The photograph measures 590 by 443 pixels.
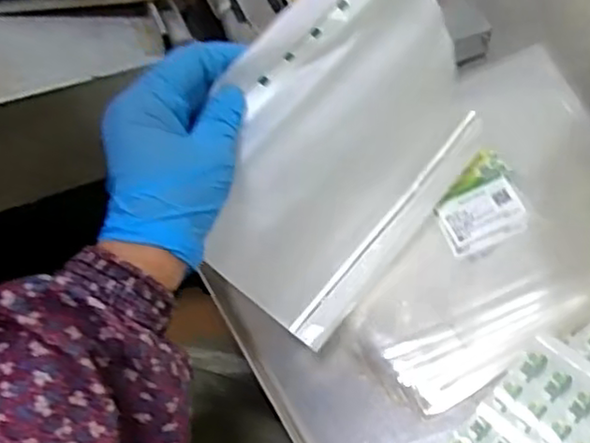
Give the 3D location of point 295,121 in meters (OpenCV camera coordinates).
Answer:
(0.003, -0.058, 0.408)

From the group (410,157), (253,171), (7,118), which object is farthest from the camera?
(7,118)

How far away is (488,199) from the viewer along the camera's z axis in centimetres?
51.0

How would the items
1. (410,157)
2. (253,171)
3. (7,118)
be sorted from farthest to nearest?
1. (7,118)
2. (410,157)
3. (253,171)

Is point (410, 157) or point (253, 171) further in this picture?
point (410, 157)

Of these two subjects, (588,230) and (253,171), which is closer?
(253,171)

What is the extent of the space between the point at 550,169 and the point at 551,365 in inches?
6.64

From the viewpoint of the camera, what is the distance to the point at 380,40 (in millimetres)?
409

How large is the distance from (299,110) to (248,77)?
0.112 ft

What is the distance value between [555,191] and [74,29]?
1.243 ft

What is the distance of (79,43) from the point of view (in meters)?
0.527

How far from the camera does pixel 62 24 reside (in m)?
0.545

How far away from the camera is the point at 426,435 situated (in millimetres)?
453

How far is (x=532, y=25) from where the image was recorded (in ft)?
1.980

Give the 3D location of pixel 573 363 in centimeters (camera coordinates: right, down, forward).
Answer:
(18.8, 9.5, 41.5)

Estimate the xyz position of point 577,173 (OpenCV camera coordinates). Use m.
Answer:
(0.225, -0.038, 0.505)

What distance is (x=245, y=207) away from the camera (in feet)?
1.355

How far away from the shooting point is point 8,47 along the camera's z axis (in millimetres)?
525

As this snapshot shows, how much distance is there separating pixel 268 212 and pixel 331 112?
7.2cm

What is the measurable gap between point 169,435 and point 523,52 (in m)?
0.448

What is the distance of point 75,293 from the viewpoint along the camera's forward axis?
0.323m

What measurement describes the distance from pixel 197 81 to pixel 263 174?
0.063m
